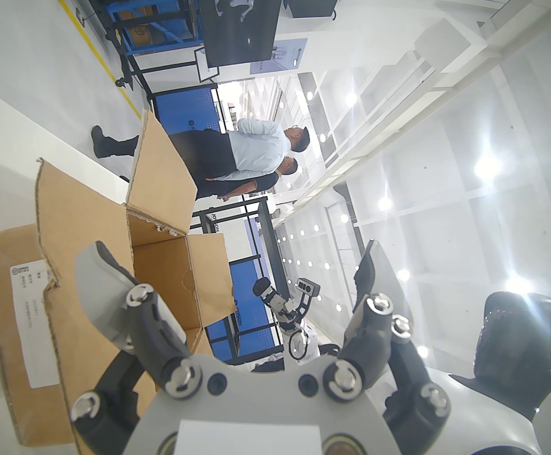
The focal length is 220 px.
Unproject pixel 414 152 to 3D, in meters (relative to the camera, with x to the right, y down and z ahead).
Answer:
(2.562, -1.378, 4.007)

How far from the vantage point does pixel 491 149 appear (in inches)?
107.04

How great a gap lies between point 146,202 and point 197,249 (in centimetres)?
18.0

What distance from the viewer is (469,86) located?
8.681ft

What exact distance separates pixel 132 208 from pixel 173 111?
12.103ft

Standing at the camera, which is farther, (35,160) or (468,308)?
(468,308)

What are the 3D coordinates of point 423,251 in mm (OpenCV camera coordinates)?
(2864, 466, 4173)

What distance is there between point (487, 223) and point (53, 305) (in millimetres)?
4297

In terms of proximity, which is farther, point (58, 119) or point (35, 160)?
point (58, 119)

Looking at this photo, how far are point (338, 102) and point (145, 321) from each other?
5674 millimetres

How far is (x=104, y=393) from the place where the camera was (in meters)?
0.066

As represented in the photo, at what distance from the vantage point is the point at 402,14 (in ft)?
7.242

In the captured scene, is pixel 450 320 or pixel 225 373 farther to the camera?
pixel 450 320

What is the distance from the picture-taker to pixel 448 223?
3636 millimetres

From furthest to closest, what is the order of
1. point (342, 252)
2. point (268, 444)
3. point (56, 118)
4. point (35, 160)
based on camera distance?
point (342, 252) > point (56, 118) > point (35, 160) > point (268, 444)

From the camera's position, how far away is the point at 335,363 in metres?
0.065

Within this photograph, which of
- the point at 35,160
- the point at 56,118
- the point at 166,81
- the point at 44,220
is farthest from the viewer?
the point at 166,81

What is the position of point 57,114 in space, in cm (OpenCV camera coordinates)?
(-130.7, -68.3, 114.5)

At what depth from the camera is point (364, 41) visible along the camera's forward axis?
2.467 meters

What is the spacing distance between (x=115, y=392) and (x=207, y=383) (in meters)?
0.039

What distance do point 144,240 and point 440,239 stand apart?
4.667 m

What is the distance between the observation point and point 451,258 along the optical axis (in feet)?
12.102

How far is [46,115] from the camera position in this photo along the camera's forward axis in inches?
41.02
